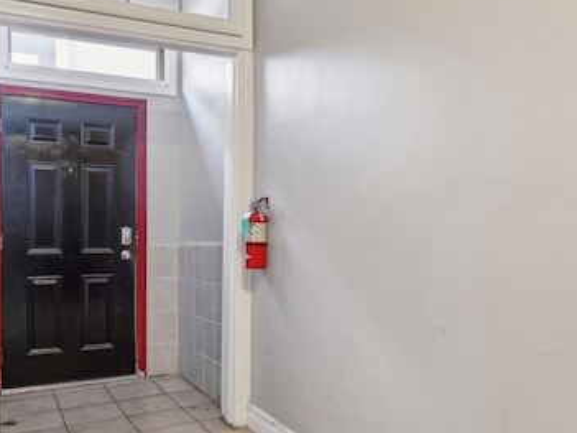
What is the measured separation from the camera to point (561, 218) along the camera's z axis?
1315 millimetres

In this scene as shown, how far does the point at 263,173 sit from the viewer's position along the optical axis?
2.72 m

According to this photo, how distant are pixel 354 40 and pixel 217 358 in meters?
2.07

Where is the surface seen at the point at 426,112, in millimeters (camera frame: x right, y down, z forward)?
(441, -333, 1713)

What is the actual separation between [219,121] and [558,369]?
2489 millimetres

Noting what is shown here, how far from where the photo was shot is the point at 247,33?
9.17 feet

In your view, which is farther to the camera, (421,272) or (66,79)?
(66,79)

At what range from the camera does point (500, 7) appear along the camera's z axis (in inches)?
58.1

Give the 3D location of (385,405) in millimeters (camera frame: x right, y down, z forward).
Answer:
(340, 667, 1872)

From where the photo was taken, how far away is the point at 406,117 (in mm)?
1794

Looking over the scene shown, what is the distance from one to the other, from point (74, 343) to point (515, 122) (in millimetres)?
3211

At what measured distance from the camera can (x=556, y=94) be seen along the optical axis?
133 centimetres

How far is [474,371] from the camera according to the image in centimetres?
153

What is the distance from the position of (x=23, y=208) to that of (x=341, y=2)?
249cm

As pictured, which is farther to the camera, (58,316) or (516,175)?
(58,316)

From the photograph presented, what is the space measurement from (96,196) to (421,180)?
2.63 metres

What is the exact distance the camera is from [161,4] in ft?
8.63

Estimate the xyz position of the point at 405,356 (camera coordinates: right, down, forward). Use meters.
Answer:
(0.39, 0.47, 1.79)

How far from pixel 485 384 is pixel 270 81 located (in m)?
1.76

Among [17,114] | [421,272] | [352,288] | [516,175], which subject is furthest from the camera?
[17,114]

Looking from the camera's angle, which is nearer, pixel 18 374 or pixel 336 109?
pixel 336 109

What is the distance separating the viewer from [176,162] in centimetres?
393

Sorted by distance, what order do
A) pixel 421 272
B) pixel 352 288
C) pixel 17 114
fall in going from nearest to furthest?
1. pixel 421 272
2. pixel 352 288
3. pixel 17 114
